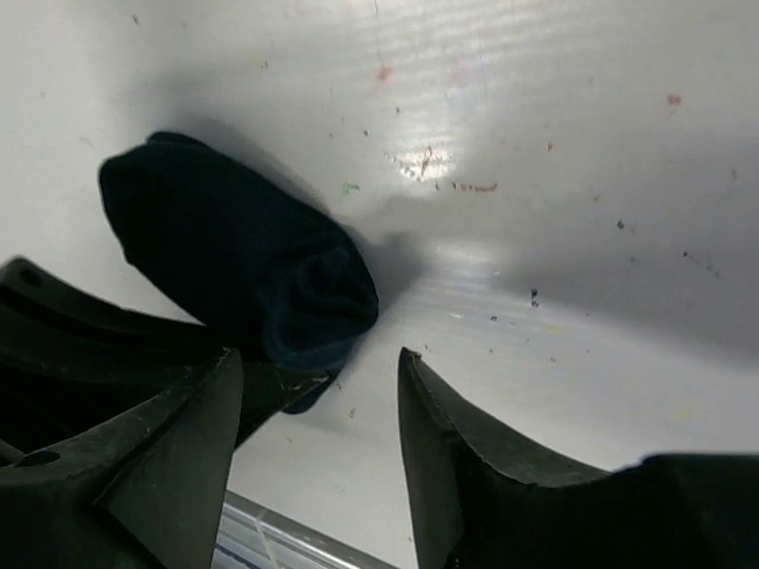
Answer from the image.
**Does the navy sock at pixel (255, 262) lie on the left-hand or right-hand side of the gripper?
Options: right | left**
left

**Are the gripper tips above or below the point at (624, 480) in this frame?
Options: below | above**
above

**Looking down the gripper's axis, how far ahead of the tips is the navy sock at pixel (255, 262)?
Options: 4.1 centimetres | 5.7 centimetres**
5.7 centimetres

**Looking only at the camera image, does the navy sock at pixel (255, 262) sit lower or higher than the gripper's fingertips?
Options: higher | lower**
higher

